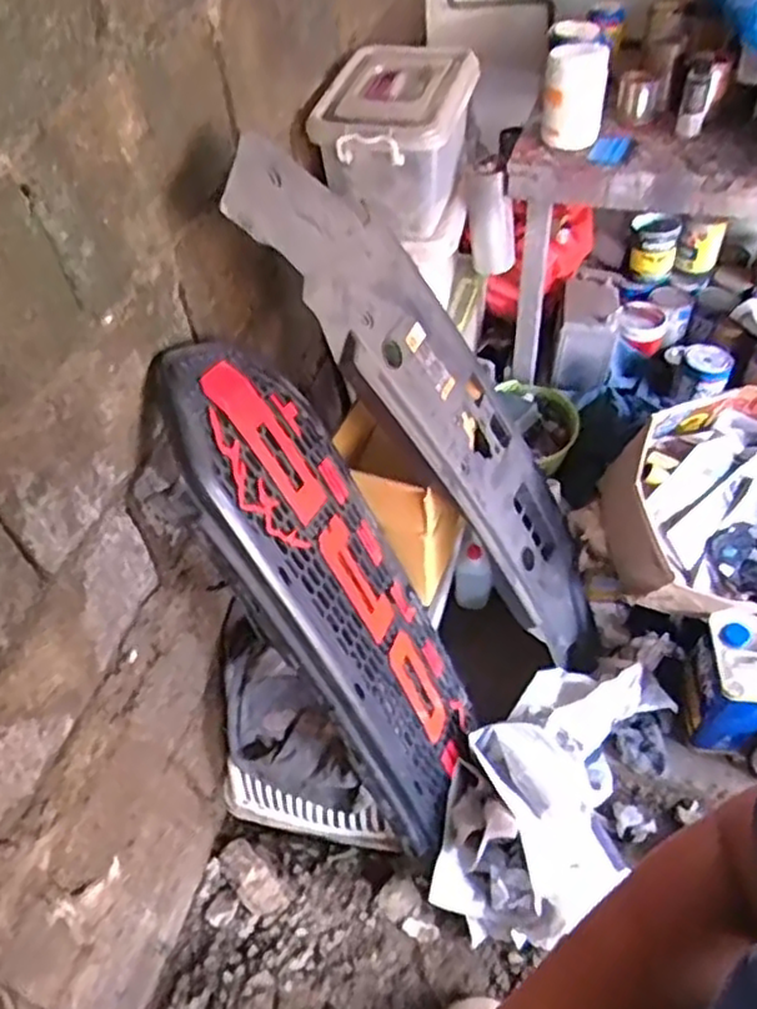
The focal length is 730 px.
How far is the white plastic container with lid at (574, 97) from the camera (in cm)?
130.9
